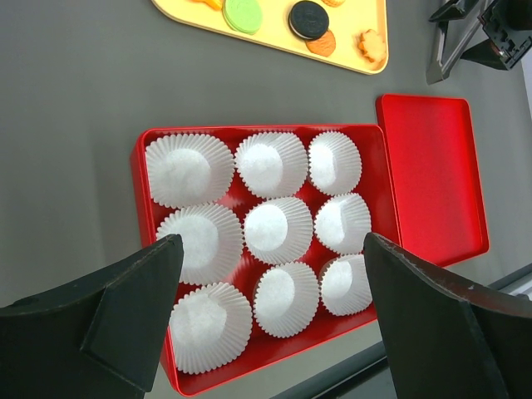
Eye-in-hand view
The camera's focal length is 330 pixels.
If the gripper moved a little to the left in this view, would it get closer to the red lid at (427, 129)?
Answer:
no
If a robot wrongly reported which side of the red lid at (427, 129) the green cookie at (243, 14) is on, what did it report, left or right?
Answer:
right
